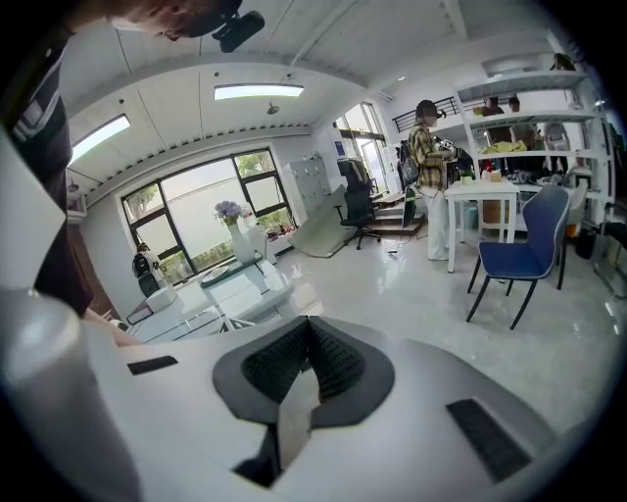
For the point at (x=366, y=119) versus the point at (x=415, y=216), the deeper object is the point at (x=366, y=119).
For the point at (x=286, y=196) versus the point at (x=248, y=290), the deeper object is the point at (x=286, y=196).
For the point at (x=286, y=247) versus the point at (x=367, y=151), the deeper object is the point at (x=367, y=151).
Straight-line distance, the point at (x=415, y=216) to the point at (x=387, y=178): 13 ft.
